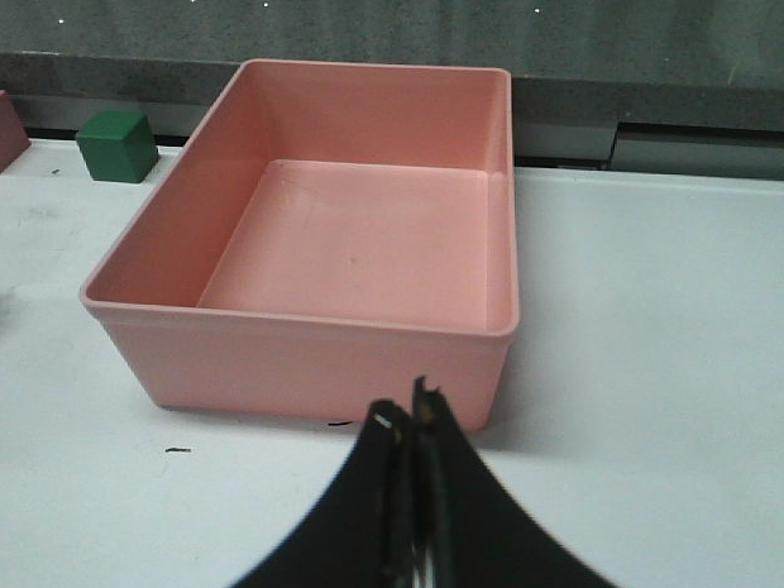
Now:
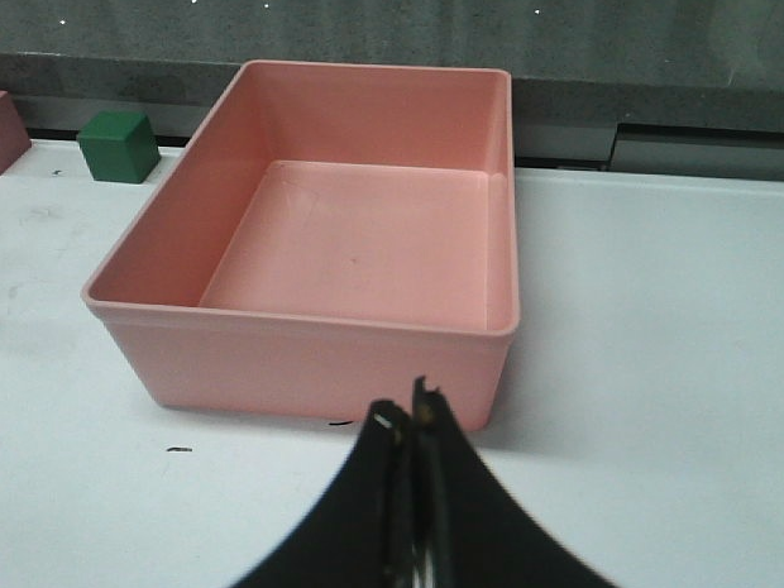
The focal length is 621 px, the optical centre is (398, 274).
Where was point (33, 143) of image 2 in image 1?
[32, 142]
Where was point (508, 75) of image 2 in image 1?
[508, 74]
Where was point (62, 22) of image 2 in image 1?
[61, 21]
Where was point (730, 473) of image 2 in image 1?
[731, 473]
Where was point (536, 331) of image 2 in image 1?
[536, 331]
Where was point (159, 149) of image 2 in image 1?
[158, 149]
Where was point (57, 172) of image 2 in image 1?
[56, 172]
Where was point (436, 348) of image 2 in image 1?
[436, 348]
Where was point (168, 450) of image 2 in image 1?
[167, 451]
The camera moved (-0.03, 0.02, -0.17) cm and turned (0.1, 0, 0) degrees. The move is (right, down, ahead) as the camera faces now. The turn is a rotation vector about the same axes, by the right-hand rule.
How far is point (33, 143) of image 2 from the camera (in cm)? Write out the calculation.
In image 1: (32, 142)
Lens distortion: small
Without the rotation = (32, 142) rotated by (-0.1, 0, 0) degrees = (32, 143)
Disparity in x = 32 - 33 = -1 px, too small to triangulate
Estimated depth ~ 66.1 cm
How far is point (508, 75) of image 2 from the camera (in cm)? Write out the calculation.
In image 1: (508, 74)
Lens distortion: small
Without the rotation = (508, 74) rotated by (-0.1, 0, 0) degrees = (508, 75)
Disparity in x = 508 - 508 = 0 px, too small to triangulate
Estimated depth ~ 53.8 cm
